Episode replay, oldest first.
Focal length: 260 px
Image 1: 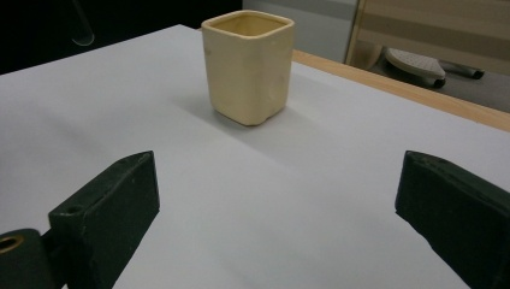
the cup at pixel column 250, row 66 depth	26.1 centimetres
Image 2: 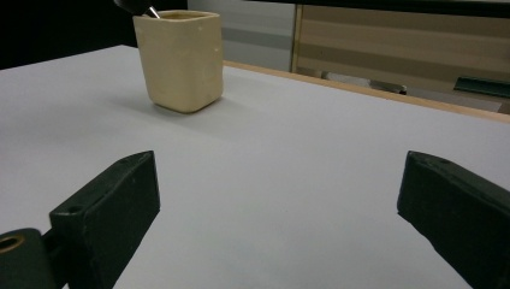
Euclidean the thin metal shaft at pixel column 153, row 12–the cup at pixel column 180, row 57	7.1 centimetres
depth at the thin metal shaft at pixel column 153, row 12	30.4 centimetres
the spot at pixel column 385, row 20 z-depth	120.6 centimetres
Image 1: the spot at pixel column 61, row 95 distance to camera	37.7 centimetres
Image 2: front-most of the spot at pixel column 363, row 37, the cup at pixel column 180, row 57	The cup at pixel column 180, row 57
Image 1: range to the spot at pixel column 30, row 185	24.9 centimetres
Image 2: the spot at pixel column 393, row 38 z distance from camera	122.6 centimetres
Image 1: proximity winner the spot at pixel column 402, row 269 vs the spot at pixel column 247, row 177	The spot at pixel column 402, row 269
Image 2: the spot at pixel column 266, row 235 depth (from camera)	17.9 centimetres
